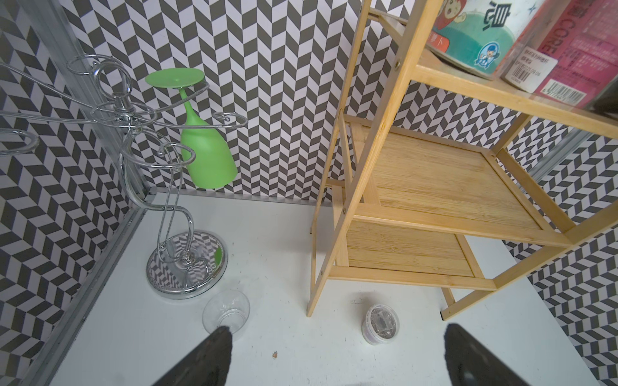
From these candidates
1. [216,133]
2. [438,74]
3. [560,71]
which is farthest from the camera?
[216,133]

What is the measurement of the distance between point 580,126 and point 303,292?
0.48m

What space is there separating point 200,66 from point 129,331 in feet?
1.57

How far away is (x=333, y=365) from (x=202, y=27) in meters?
0.63

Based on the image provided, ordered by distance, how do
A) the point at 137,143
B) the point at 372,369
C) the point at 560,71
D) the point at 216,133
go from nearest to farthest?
the point at 560,71 → the point at 216,133 → the point at 372,369 → the point at 137,143

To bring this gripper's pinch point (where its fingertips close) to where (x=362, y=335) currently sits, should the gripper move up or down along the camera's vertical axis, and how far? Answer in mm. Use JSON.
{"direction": "down", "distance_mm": 211}

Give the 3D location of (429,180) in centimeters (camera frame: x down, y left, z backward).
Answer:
(-3.8, -15.7, -33.1)

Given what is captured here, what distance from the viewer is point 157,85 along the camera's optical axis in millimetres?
279

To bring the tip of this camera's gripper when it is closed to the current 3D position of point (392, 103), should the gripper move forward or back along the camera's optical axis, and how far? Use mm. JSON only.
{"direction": "forward", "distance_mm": 54}

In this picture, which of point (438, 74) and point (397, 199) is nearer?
point (438, 74)

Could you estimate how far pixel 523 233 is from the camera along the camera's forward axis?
11.82 inches

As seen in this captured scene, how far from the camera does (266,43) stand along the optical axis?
15.96 inches

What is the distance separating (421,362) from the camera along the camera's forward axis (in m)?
0.46

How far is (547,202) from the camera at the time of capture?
34.2 centimetres

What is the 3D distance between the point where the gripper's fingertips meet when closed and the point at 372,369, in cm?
43.3

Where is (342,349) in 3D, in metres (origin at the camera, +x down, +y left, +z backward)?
(0.274, -0.033, -0.443)

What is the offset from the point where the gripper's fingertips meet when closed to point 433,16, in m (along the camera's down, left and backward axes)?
(-0.148, -0.058, -0.022)

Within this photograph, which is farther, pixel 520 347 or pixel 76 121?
pixel 520 347

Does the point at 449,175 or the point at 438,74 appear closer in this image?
the point at 438,74

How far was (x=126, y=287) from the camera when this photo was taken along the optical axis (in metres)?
0.43

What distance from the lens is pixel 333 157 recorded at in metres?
0.61

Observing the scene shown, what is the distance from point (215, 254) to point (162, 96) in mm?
331

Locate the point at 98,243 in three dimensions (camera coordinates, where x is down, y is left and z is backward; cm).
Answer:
(7.4, 49.7, -47.0)

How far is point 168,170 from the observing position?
1.856 ft

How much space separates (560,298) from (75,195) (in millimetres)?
1239

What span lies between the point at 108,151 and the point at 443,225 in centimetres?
68.0

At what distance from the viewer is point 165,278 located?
1.442ft
